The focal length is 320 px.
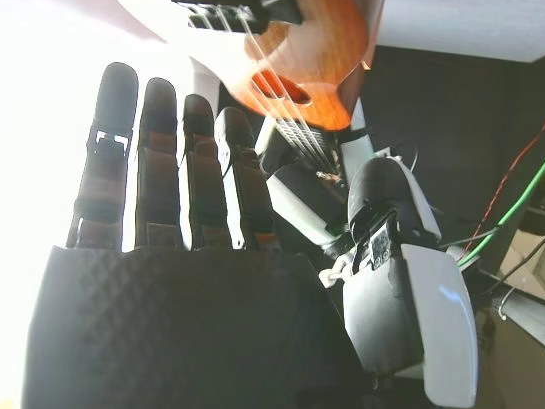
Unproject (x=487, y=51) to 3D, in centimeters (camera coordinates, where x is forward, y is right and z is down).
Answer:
(64.7, 44.2, -31.5)

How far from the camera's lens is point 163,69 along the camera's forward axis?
61.7cm

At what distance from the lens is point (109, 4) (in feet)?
1.584

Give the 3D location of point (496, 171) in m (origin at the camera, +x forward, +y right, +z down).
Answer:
(0.944, 0.676, -0.100)

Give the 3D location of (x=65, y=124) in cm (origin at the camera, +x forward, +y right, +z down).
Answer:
(46.3, -30.6, -11.8)

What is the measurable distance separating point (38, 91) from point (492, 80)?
1.013 meters

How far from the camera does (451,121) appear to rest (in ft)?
2.940

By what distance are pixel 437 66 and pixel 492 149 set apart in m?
0.302

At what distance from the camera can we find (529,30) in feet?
1.633

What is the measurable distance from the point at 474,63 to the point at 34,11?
0.936m

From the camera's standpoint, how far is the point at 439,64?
0.836 m

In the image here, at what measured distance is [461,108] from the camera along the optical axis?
34.53 inches

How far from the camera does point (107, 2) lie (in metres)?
0.480

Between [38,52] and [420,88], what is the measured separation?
33.82 inches

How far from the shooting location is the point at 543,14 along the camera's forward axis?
43.4 cm

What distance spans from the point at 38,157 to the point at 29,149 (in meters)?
0.016

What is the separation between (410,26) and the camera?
2.046ft

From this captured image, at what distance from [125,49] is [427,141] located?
812 mm
